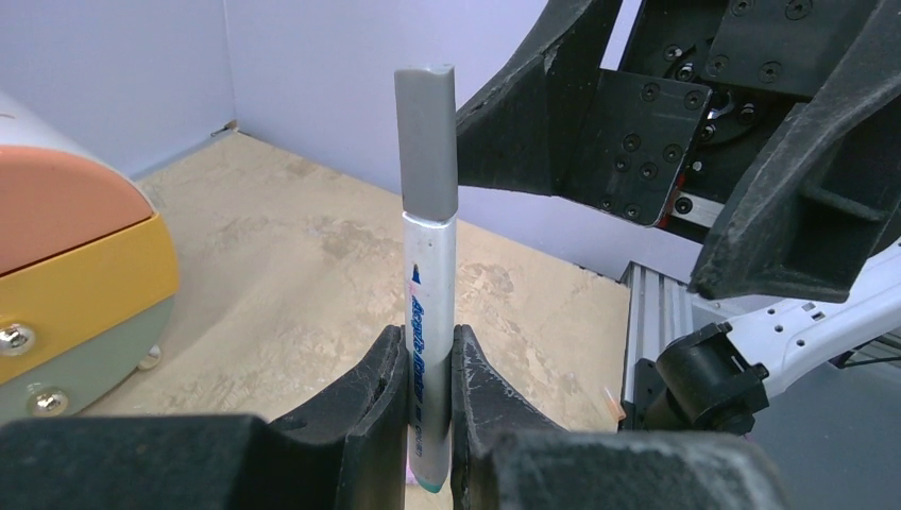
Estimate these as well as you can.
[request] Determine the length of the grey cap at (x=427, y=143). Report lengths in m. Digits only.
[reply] 0.031
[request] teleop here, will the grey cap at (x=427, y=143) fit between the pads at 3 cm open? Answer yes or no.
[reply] Yes.
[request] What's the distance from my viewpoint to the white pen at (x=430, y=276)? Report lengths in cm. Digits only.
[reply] 10.4
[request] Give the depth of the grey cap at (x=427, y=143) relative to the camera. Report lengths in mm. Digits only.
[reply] 91
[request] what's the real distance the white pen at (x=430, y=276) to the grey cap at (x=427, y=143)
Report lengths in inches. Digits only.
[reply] 1.2
